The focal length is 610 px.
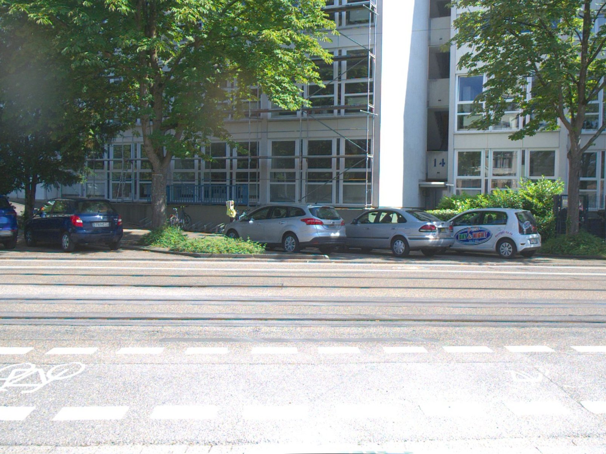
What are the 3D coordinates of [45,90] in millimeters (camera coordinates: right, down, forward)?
(-7711, -3915, 18702)

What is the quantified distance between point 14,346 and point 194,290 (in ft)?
13.2

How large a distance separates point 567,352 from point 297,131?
22166 millimetres

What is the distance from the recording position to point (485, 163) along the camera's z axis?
36150 mm

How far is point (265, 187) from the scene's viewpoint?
2846 cm

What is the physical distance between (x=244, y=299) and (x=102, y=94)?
46.1ft

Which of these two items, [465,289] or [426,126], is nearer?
[465,289]

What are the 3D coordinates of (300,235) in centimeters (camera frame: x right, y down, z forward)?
(-7, 23, 1783)

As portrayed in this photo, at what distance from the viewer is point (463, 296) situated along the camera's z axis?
33.2 feet

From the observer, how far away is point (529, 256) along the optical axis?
1899 cm

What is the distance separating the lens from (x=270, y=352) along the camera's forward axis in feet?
21.8

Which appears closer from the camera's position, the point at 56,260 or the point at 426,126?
the point at 56,260

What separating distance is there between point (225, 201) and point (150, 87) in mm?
10153

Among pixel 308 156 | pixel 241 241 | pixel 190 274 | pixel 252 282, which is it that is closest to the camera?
pixel 252 282

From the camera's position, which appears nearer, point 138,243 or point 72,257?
point 72,257

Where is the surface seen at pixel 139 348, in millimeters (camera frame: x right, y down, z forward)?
(-1738, 1233, 6622)

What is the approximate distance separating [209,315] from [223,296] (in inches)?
58.0

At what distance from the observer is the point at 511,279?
40.8ft

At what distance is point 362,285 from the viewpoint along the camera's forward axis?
1132cm

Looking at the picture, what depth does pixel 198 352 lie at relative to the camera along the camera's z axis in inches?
258

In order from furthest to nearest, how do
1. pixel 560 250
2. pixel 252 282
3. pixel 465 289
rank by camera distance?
1. pixel 560 250
2. pixel 252 282
3. pixel 465 289

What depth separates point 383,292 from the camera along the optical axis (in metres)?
10.4

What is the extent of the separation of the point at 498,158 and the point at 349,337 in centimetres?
3116
